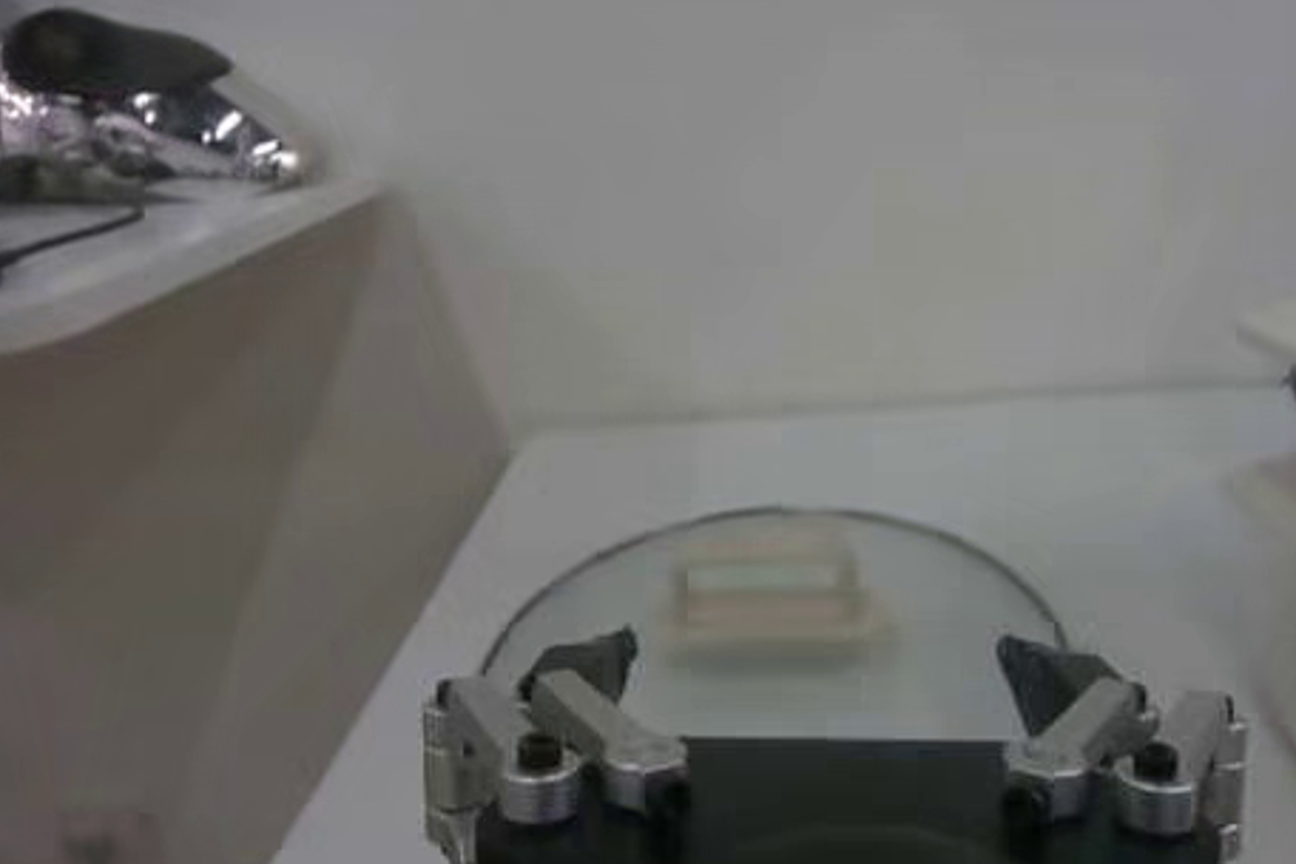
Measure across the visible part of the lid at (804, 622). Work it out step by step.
True size ≈ 27.8 cm
Opposite edges: (519, 617), (1059, 628)
Apparent size = √((1059 − 519)² + (628 − 617)²) = 540 px
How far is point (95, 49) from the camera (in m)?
0.55
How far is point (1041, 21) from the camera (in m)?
0.60
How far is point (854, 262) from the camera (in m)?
0.67
